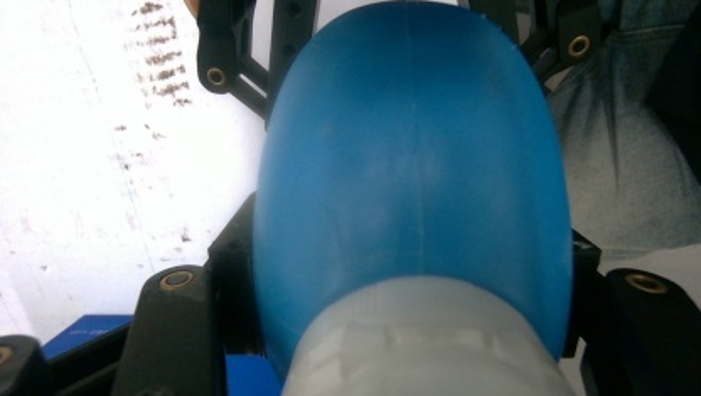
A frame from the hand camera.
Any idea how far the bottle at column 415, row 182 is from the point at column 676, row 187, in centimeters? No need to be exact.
roughly 42 cm

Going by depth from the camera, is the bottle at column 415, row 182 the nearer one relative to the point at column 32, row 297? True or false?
true

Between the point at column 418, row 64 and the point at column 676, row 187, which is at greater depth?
the point at column 676, row 187

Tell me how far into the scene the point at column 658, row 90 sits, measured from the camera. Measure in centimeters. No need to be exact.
roughly 34 cm

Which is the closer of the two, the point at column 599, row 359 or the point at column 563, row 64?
the point at column 599, row 359

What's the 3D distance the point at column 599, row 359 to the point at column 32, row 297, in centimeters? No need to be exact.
roughly 47 cm

